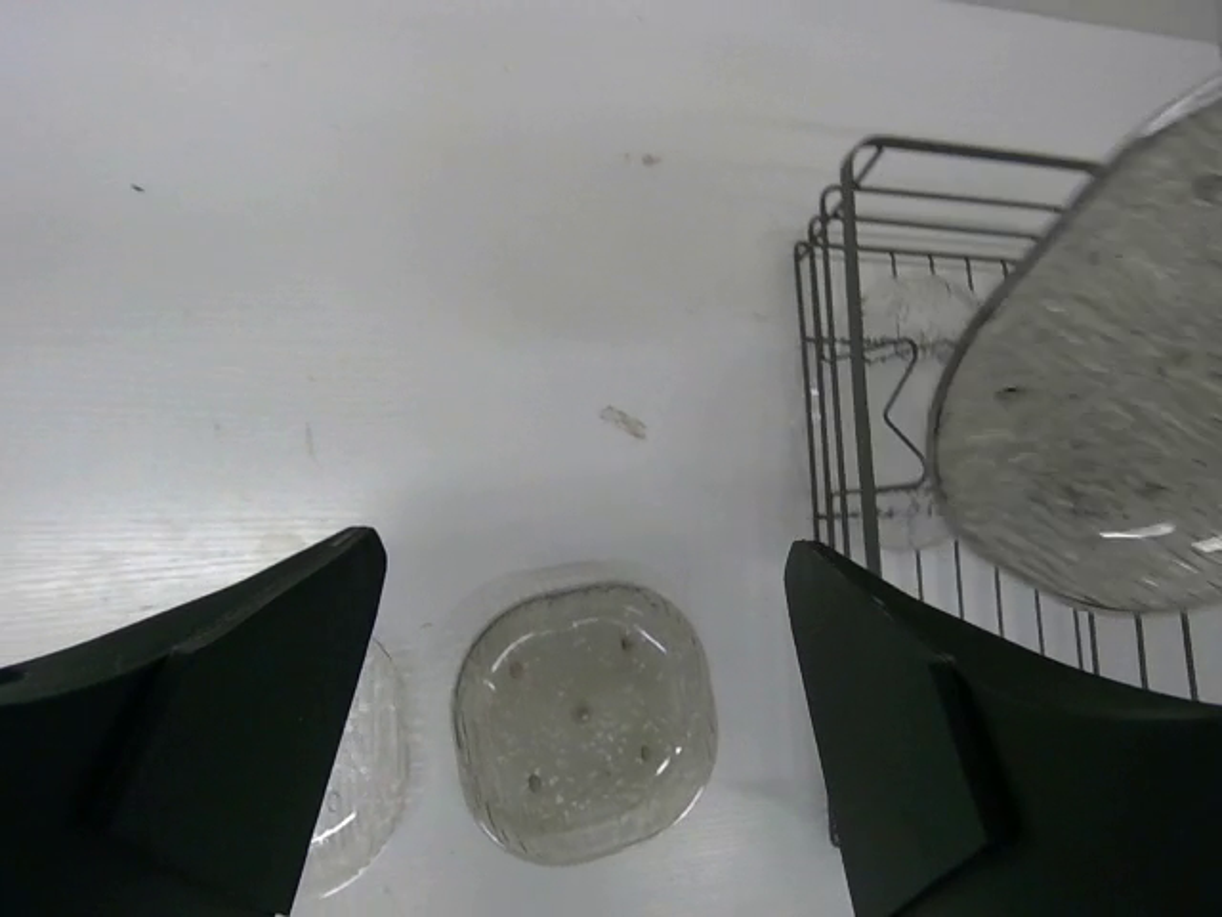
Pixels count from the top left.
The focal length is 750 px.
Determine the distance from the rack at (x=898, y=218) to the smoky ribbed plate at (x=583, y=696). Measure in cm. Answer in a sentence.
The 3D distance between the rack at (x=898, y=218) and the smoky ribbed plate at (x=583, y=696) comes to 37.8 cm.
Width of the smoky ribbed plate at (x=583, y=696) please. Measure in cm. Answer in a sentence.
Width-wise, the smoky ribbed plate at (x=583, y=696) comes in at 14.8 cm.
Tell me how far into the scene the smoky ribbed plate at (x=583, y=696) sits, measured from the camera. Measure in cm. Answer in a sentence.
The camera sees the smoky ribbed plate at (x=583, y=696) at a depth of 41.9 cm.
